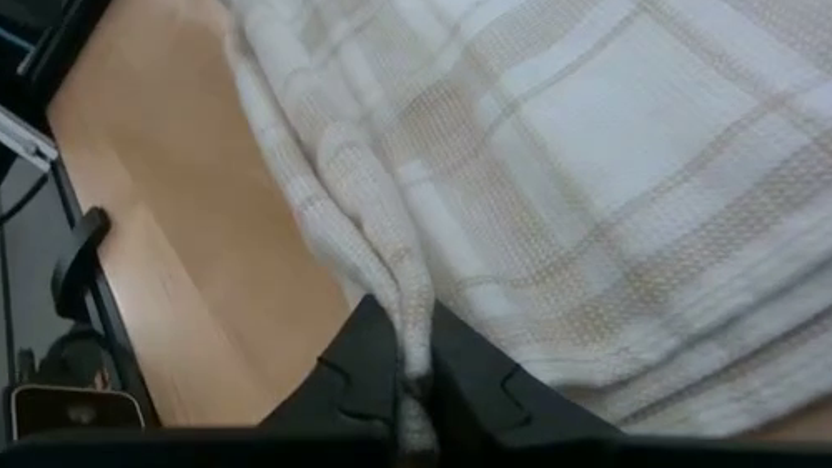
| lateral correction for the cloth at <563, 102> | right |
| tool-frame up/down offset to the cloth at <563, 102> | 4 centimetres up |
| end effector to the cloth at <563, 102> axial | 3 centimetres |
